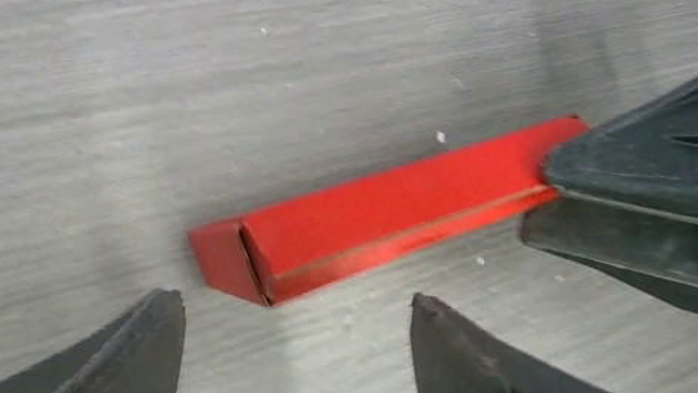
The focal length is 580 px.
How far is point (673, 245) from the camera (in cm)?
19.3
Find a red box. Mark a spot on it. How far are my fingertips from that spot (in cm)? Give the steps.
Where the fingertips would meet: pixel (296, 310), depth ≈ 14.9 cm
Red box: pixel (273, 254), depth ≈ 14.9 cm
Forward = object depth - fingertip depth = 14.9 - 14.9 = 0.0 cm
Right of the fingertips ≈ -0.6 cm
Down from the fingertips ≈ -1.4 cm
Distance = √(forward² + right² + down²) = √(0.0² + (-0.6)² + (-1.4)²) = 1.5 cm
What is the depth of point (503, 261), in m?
0.28
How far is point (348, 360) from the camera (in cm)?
25.1
